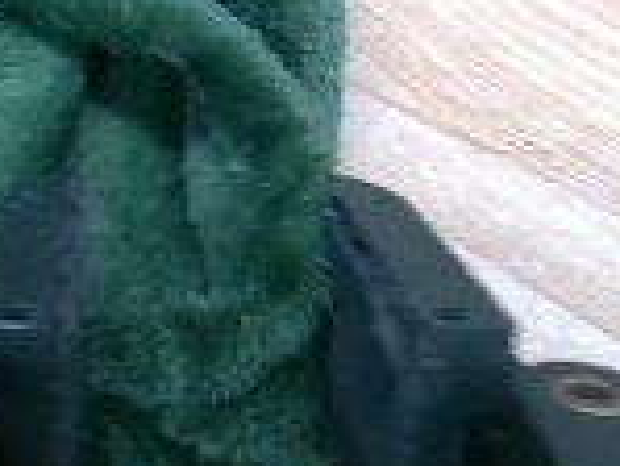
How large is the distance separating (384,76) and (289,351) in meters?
0.052

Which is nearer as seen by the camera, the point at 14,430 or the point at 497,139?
the point at 14,430

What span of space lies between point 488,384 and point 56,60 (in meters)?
0.054

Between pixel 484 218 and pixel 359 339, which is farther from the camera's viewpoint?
pixel 484 218

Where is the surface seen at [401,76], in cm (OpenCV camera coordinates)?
(1.2, -2.2, 12.9)

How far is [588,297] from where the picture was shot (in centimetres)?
12.2

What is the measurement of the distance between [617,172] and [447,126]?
0.073 ft

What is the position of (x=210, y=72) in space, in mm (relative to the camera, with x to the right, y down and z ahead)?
(-10, -16, 92)

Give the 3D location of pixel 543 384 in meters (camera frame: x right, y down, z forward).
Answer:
(0.017, 0.011, 0.074)

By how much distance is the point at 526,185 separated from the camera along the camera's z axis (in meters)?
0.126

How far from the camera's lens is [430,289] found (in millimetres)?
76

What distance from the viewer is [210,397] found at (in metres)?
0.088

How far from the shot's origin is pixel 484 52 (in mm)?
132

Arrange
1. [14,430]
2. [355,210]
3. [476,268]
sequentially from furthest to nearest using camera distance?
[476,268] → [355,210] → [14,430]

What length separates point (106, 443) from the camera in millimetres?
85

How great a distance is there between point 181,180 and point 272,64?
1.5 cm

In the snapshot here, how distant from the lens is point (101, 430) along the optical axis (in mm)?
85

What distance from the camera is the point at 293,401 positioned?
9.0cm

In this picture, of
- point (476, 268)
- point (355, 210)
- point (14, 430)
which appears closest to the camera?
point (14, 430)

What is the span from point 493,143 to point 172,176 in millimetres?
50

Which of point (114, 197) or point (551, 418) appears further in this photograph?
point (114, 197)

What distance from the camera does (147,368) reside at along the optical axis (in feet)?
0.284

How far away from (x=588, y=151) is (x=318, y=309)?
0.055 metres
